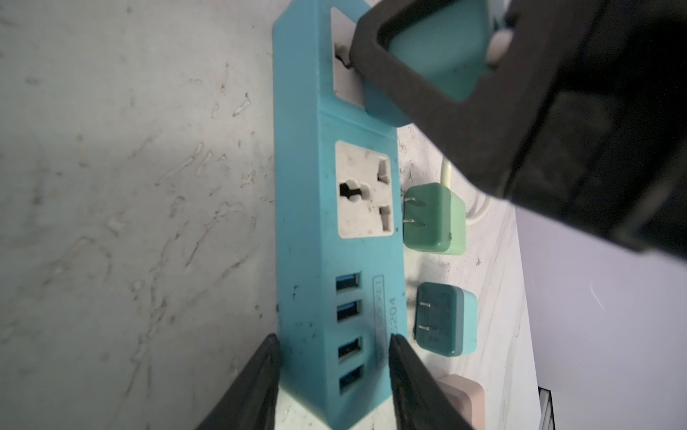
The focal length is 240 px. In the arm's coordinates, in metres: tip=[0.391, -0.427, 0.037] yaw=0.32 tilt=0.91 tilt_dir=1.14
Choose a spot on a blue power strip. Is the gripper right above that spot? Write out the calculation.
Blue power strip: at (340, 278)
Going straight down, the gripper lands at: (336, 351)
Error right in the picture ≈ -0.006 m
Error up in the picture ≈ 0.027 m
Picture right, in the arm's axes = (cos(yaw), sin(yaw)) = (cos(0.32), sin(0.32)) = (0.949, 0.315)
Picture up, in the arm's axes = (-sin(yaw), cos(yaw)) = (-0.315, 0.949)
Move = error right · picture right + error up · picture up = -0.006 · (0.949, 0.315) + 0.027 · (-0.315, 0.949) = (-0.014, 0.024) m
New position = tip + move = (0.391, -0.427) + (-0.014, 0.024) = (0.377, -0.403) m
Length of the move = √((-0.014)² + 0.024²) = 0.028 m
Lined up (within 0.02 m)? 0.028 ≥ 0.02, so no
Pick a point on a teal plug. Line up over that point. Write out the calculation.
Teal plug: at (447, 305)
Going straight down, the gripper lands at: (336, 351)
Error right in the picture ≈ 0.097 m
Error up in the picture ≈ 0.003 m
Picture right, in the arm's axes = (cos(yaw), sin(yaw)) = (cos(0.32), sin(0.32)) = (0.949, 0.315)
Picture up, in the arm's axes = (-sin(yaw), cos(yaw)) = (-0.315, 0.949)
Move = error right · picture right + error up · picture up = 0.097 · (0.949, 0.315) + 0.003 · (-0.315, 0.949) = (0.091, 0.033) m
New position = tip + move = (0.391, -0.427) + (0.091, 0.033) = (0.482, -0.394) m
Length of the move = √(0.091² + 0.033²) = 0.097 m
Lined up before the move (within 0.02 m)? 0.097 ≥ 0.02, so no
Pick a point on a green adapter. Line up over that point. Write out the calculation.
Green adapter: at (433, 208)
Going straight down, the gripper lands at: (336, 351)
Error right in the picture ≈ 0.082 m
Error up in the picture ≈ 0.061 m
Picture right, in the arm's axes = (cos(yaw), sin(yaw)) = (cos(0.32), sin(0.32)) = (0.949, 0.315)
Picture up, in the arm's axes = (-sin(yaw), cos(yaw)) = (-0.315, 0.949)
Move = error right · picture right + error up · picture up = 0.082 · (0.949, 0.315) + 0.061 · (-0.315, 0.949) = (0.059, 0.084) m
New position = tip + move = (0.391, -0.427) + (0.059, 0.084) = (0.450, -0.343) m
Length of the move = √(0.059² + 0.084²) = 0.103 m
Lined up before the move (within 0.02 m)? 0.103 ≥ 0.02, so no
